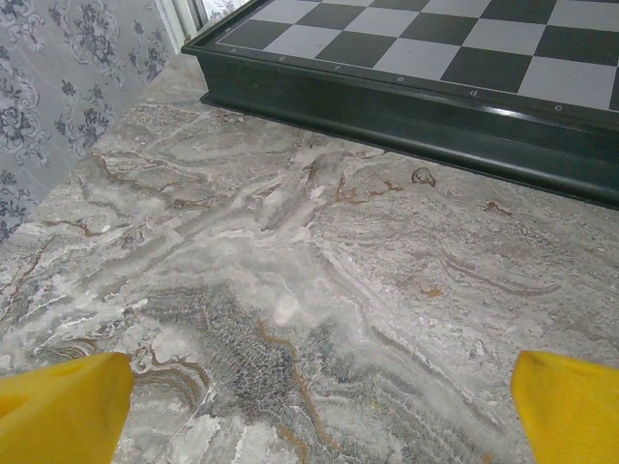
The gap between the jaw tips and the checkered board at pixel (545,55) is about 217 mm.
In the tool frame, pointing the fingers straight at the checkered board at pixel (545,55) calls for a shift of 125 mm to the right and 71 mm up.
